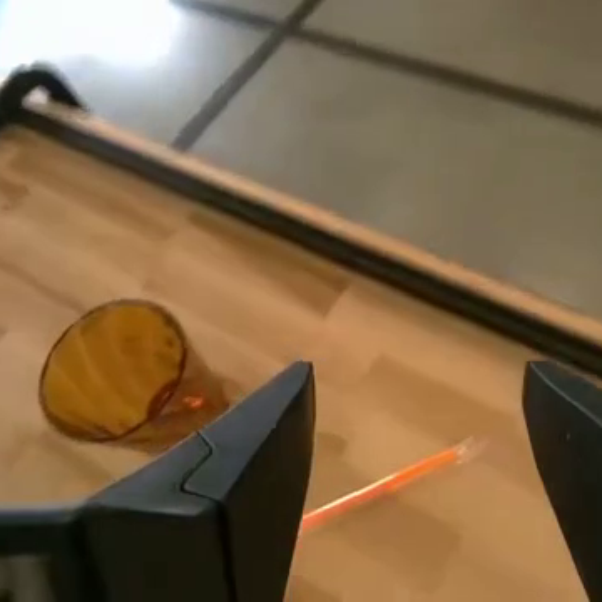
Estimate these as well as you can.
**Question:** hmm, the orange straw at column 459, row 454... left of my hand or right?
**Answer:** right

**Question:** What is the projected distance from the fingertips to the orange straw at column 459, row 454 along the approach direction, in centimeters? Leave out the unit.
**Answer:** 22.2

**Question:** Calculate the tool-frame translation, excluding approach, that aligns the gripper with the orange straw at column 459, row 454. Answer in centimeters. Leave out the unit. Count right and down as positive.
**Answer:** 4.4, 18.0

